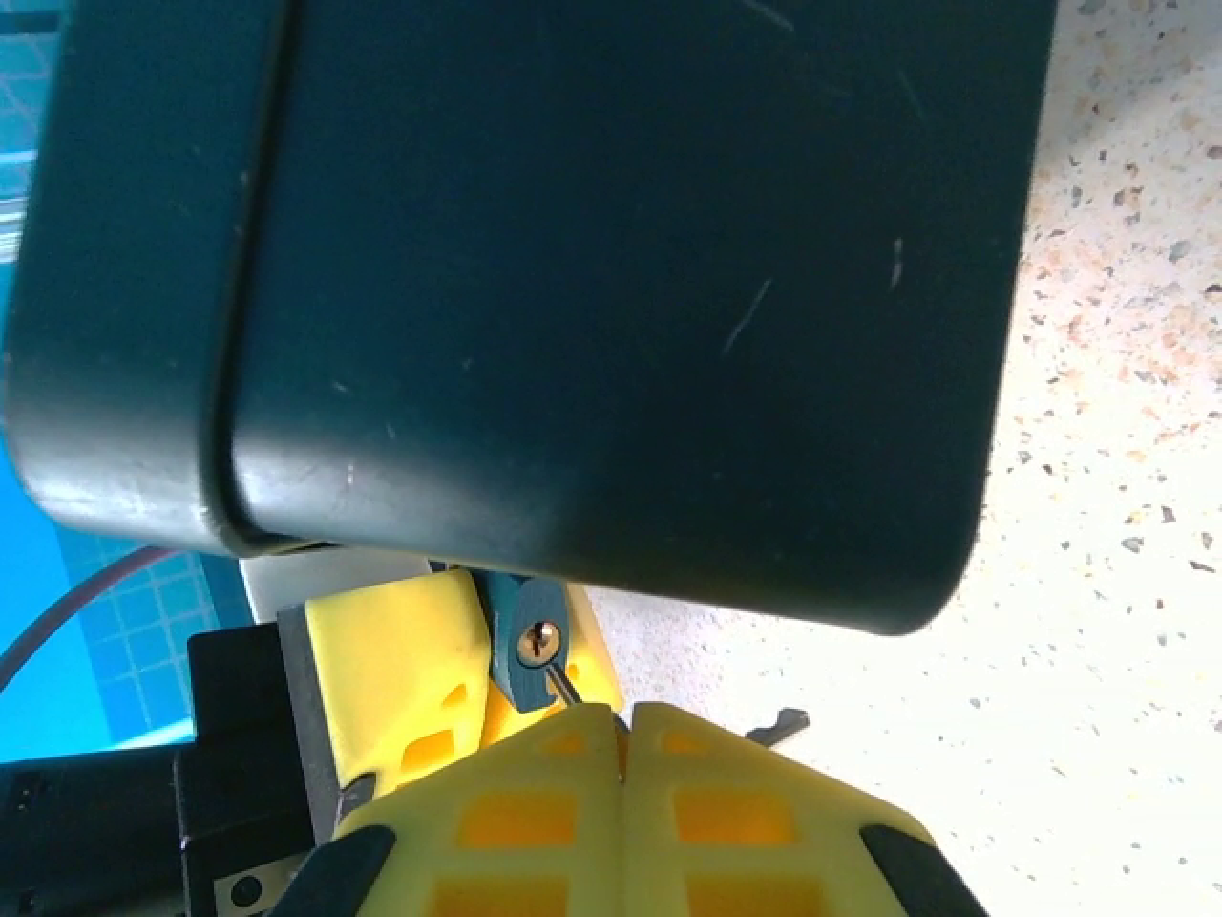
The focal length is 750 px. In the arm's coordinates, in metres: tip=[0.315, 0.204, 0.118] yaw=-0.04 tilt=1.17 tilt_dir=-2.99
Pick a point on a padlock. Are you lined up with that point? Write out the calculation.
Padlock: at (520, 640)
Going straight down, the gripper lands at: (1204, 512)
Error right in the image ≈ -0.031 m
Error up in the image ≈ -0.013 m
Image right, in the arm's axes = (cos(yaw), sin(yaw)) = (cos(-0.04), sin(-0.04)) = (0.999, -0.040)
Image up, in the arm's axes = (-sin(yaw), cos(yaw)) = (0.040, 0.999)
Move = error right * image right + error up * image up = -0.031 * (0.999, -0.040) + (-0.013) * (0.040, 0.999) = (-0.031, -0.012) m
New position = tip + move = (0.315, 0.204) + (-0.031, -0.012) = (0.284, 0.192) m
Distance to move = sqrt((-0.031)^2 + (-0.012)^2) = 0.033 m
Lined up (within 0.02 m)? 0.033 >= 0.02, so no
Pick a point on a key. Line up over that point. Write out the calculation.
Key: at (564, 684)
Going straight down, the gripper lands at: (1204, 512)
Error right in the image ≈ -0.030 m
Error up in the image ≈ -0.026 m
Image right, in the arm's axes = (cos(yaw), sin(yaw)) = (cos(-0.04), sin(-0.04)) = (0.999, -0.040)
Image up, in the arm's axes = (-sin(yaw), cos(yaw)) = (0.040, 0.999)
Move = error right * image right + error up * image up = -0.030 * (0.999, -0.040) + (-0.026) * (0.040, 0.999) = (-0.031, -0.025) m
New position = tip + move = (0.315, 0.204) + (-0.031, -0.025) = (0.284, 0.179) m
Distance to move = sqrt((-0.031)^2 + (-0.025)^2) = 0.040 m
Lined up to begin with (within 0.02 m)? 0.040 >= 0.02, so no
